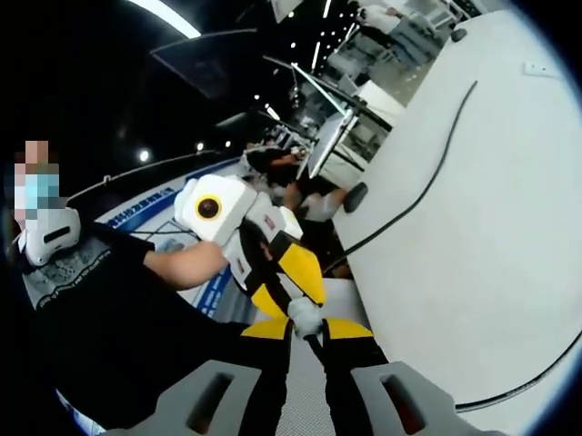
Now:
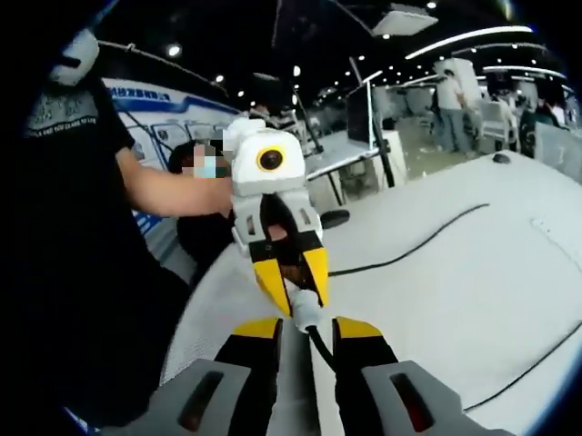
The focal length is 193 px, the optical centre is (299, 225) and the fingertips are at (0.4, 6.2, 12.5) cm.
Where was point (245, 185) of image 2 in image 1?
[216, 236]
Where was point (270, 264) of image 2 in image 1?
[261, 291]
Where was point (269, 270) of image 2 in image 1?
[262, 296]
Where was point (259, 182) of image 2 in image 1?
[221, 227]
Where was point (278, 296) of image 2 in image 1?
[276, 314]
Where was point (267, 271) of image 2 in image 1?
[261, 298]
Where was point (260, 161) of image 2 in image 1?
[201, 215]
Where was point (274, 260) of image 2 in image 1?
[262, 285]
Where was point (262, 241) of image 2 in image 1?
[250, 273]
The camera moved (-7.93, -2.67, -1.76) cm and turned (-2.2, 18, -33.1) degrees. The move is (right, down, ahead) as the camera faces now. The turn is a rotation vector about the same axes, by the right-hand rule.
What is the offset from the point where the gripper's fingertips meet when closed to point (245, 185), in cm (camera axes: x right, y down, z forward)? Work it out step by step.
Same point in image 1: (216, 236)
Lens distortion: small
With the camera's turn undone = (216, 236) rotated by (2.2, -18, 33.1) degrees = (145, 153)
Parallax in x = 145 - 245 = -100 px
Pixels from centre = 145 - 299 = -154 px
Depth = (focal length × move right - pixels from centre × move ahead) / parallax = (193 × (-7.93) - (-154) × (-1.76)) / (-100) = (-1530.49 - 271.04) / (-100) = -1801.53 / (-100) = 18.0 cm
Right of the camera ≈ -5.3 cm
Down from the camera ≈ -3.9 cm
From the fingertips = (right, down, depth) - fingertips = (-5.3, -3.9, 18.0) - (0.4, 6.2, 12.5) = (-5.7, -10.1, 5.5) cm
Between the fingers? no
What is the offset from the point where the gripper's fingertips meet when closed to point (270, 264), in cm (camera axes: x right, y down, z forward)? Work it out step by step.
Same point in image 1: (261, 291)
Lens distortion: small
With the camera's turn undone = (261, 291) rotated by (2.2, -18, 33.1) degrees = (162, 238)
Parallax in x = 162 - 270 = -108 px
Pixels from centre = 162 - 299 = -137 px
Depth = (focal length × move right - pixels from centre × move ahead) / parallax = (193 × (-7.93) - (-137) × (-1.76)) / (-108) = (-1530.49 - 241.12) / (-108) = -1771.61 / (-108) = 16.4 cm
Right of the camera = (x - centre x) × depth / focal length = (270 - 299) × 16.4 / 193 = -2.5 cm
Down from the camera = (y - centre y) × depth / focal length = (264 - 225) × 16.4 / 193 = 3.3 cm
From the fingertips = (right, down, depth) - fingertips = (-2.5, 3.3, 16.4) - (0.4, 6.2, 12.5) = (-2.9, -2.9, 3.9) cm
Between the fingers? no
